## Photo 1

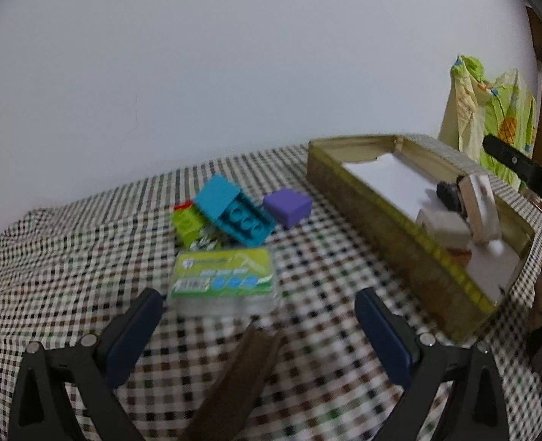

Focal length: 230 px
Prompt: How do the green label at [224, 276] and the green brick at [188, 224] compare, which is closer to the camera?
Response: green label

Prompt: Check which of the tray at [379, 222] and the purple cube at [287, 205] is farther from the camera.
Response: purple cube

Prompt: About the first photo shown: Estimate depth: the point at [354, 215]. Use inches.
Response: 9.0

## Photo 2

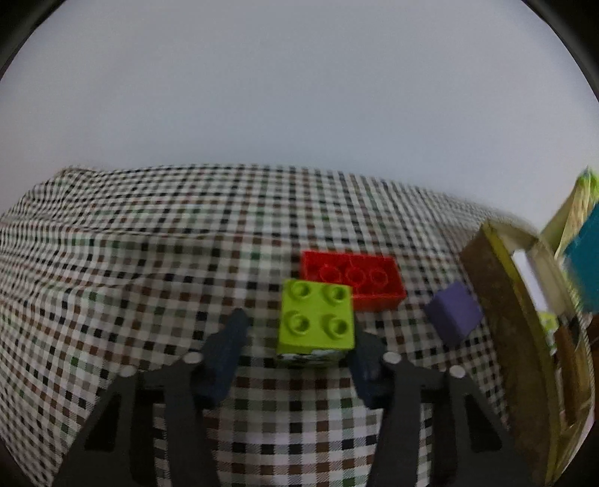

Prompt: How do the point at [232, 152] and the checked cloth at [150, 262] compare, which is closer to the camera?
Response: checked cloth at [150, 262]

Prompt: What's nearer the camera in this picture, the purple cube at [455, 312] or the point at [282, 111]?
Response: purple cube at [455, 312]

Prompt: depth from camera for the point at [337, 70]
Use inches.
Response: 6.2

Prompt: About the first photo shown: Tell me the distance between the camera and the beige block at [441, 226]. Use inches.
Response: 6.3

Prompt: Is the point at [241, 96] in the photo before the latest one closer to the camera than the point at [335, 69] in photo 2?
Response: No

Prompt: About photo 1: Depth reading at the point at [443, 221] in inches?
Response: 6.5

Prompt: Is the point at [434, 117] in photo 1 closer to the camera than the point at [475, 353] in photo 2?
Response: No

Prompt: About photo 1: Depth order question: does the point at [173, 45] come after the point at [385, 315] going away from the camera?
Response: Yes

